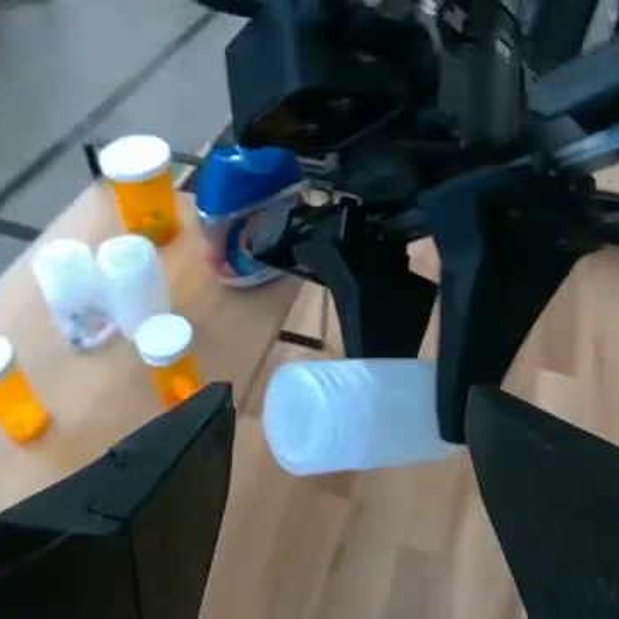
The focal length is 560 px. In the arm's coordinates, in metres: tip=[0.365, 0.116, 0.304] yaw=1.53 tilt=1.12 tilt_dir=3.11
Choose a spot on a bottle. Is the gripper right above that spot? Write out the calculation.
Bottle: pixel (351, 413)
Spot straight below the gripper: below the picture
Gap right in the picture ≈ 0.001 m
Gap up in the picture ≈ 0.034 m
Picture right, in the arm's axes = (cos(yaw), sin(yaw)) = (cos(1.53), sin(1.53)) = (0.041, 0.999)
Picture up, in the arm's axes = (-sin(yaw), cos(yaw)) = (-0.999, 0.041)
Move = gap right · picture right + gap up · picture up = 0.001 · (0.041, 0.999) + 0.034 · (-0.999, 0.041) = (-0.034, 0.002) m
Goal = tip + move = (0.365, 0.116) + (-0.034, 0.002) = (0.331, 0.118) m
Distance to move = √((-0.034)² + 0.002²) = 0.034 m
Lined up (within 0.02 m)? 0.034 ≥ 0.02, so no
